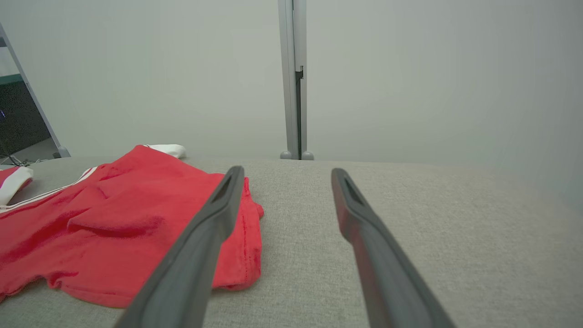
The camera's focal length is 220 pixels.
In the depth comparison of the garment seen at (114,223) and the spot at (383,260), the closer one is the spot at (383,260).
Measured in 3D, the distance from the spot at (383,260) to the garment seen at (114,223) is 26.8 cm.
The camera sees the spot at (265,155) at a depth of 74.2 cm.
In this image, the depth of the spot at (280,28) is roughly 56.3 cm.
The spot at (280,28) and the spot at (408,24) sit about 30.8 cm from each other.
